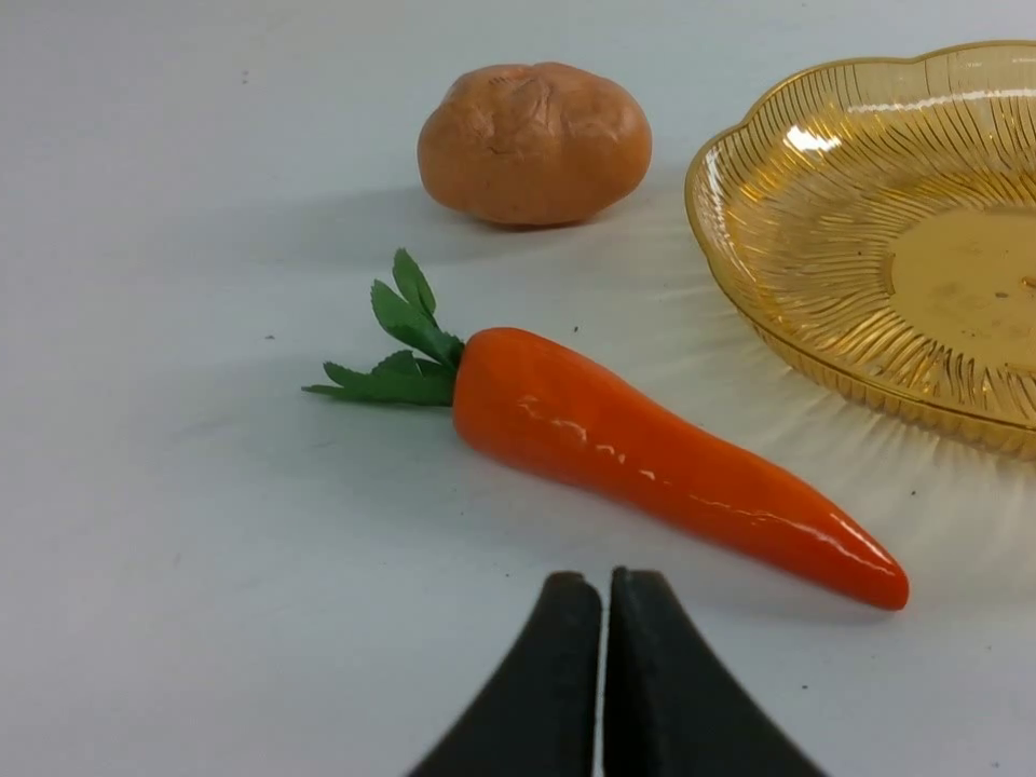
In three-dimensional space, how far apart are the potato seen at 536,144 and the amber plate seen at 978,208? In centimeters, please. Round it. Leave out the unit. 18
Exceeds 4 cm in width: the potato? Return a boolean. true
How far does the potato extend at its longest? In centimeters, please. Round it. Leave out the unit. 9
